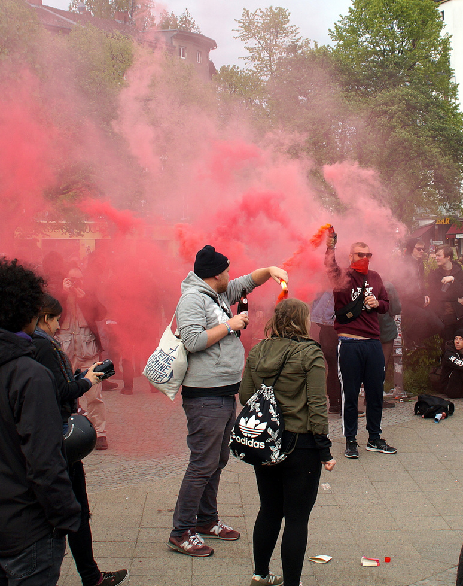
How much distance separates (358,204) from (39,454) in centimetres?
546

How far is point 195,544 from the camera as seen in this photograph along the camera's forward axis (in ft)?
11.6

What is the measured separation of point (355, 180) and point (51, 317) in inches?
179

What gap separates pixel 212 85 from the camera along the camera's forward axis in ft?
38.4

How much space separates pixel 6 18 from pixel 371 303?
8.38 meters

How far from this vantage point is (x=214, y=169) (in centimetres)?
780

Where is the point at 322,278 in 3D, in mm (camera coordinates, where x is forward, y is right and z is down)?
(6248, 988, -162)

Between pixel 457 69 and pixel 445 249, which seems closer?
pixel 445 249

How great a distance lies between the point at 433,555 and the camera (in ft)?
11.8

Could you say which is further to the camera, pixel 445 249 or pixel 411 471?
pixel 445 249

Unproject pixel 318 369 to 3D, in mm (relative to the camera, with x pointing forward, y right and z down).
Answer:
(3066, 463, 408)

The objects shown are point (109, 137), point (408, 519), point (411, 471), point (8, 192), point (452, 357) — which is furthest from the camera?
point (109, 137)

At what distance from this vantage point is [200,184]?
7957mm

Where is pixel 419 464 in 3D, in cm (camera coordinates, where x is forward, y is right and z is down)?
(513, 167, 152)

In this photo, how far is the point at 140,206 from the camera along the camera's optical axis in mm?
9362

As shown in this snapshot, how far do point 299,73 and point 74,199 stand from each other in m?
12.3

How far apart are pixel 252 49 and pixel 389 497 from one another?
1603 centimetres

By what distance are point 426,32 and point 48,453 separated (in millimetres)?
28350

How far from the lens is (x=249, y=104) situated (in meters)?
14.8

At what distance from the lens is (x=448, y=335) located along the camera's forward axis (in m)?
7.30

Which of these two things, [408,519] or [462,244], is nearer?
[408,519]

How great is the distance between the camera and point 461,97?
42.0m

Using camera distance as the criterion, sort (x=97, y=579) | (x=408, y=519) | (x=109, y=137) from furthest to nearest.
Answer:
(x=109, y=137) → (x=408, y=519) → (x=97, y=579)
